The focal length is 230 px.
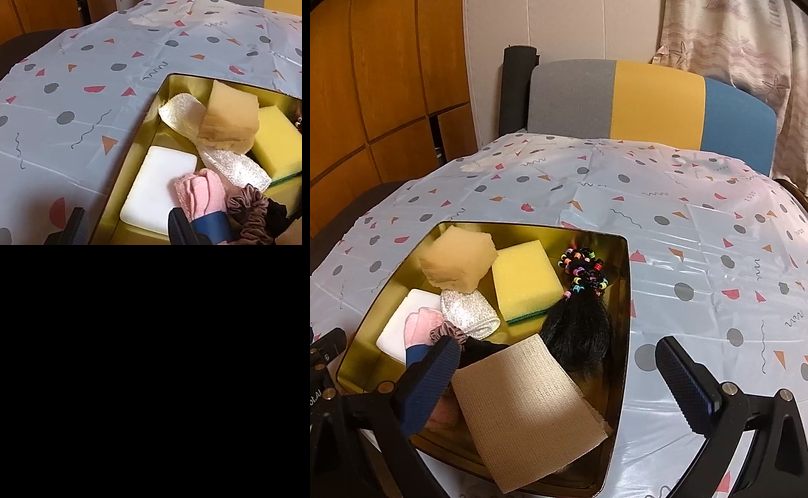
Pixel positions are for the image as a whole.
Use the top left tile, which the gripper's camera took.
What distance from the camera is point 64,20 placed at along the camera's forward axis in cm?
101.5

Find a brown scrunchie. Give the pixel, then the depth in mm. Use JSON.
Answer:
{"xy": [250, 220], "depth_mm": 173}

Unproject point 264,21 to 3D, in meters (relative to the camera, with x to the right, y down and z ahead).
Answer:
(0.331, -0.299, 0.576)

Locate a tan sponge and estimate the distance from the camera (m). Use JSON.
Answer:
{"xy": [231, 117], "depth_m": 0.215}

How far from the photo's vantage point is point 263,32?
0.541 metres

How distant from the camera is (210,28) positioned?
21.55 inches

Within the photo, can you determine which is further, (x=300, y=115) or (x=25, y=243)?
(x=300, y=115)

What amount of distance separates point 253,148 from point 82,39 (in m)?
0.493

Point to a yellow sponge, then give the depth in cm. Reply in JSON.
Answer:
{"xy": [281, 144], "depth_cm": 24.4}

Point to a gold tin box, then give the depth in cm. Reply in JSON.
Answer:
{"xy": [132, 152], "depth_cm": 23.6}

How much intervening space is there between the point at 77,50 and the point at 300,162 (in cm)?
50.0

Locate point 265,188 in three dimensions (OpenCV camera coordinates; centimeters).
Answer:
(12.1, 6.5, 21.6)

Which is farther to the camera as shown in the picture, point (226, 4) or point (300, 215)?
point (226, 4)

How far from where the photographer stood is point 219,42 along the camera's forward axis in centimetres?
50.4

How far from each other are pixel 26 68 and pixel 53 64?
74 mm

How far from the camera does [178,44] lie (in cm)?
49.5

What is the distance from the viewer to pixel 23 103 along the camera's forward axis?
15.33 inches

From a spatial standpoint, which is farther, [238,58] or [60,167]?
[238,58]

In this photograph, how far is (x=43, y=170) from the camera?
0.277 meters

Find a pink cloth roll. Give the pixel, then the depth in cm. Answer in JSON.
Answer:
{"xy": [198, 194], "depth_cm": 18.9}

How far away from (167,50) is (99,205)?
0.354 metres

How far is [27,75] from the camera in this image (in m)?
0.463

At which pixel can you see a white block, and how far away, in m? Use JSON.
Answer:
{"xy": [159, 186], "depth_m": 0.227}
